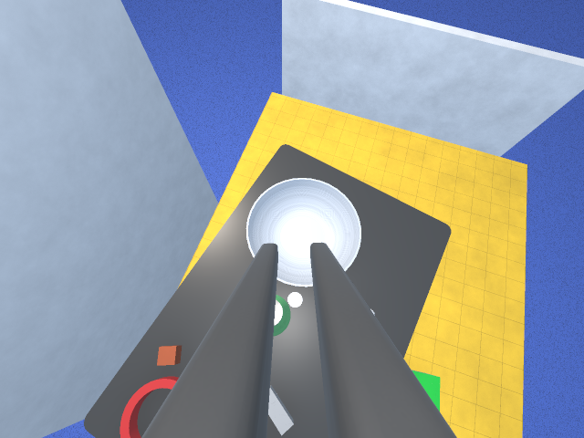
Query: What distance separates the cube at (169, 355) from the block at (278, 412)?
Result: 174 mm
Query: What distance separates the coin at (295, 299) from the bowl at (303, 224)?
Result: 132 mm
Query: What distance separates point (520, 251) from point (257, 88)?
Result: 1712 mm
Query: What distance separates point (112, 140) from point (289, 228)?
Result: 478 mm
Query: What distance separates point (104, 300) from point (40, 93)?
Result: 565 mm
